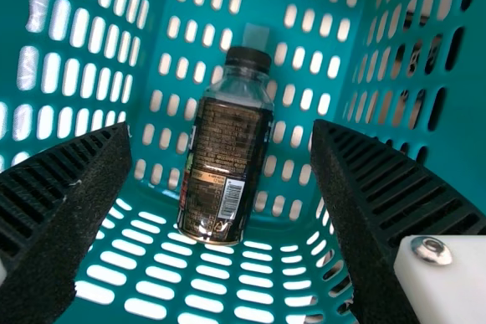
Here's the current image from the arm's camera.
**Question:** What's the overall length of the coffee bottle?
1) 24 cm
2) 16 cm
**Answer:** 2) 16 cm

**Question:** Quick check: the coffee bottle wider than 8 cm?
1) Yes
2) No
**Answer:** 2) No

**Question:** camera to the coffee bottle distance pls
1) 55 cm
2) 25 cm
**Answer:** 2) 25 cm

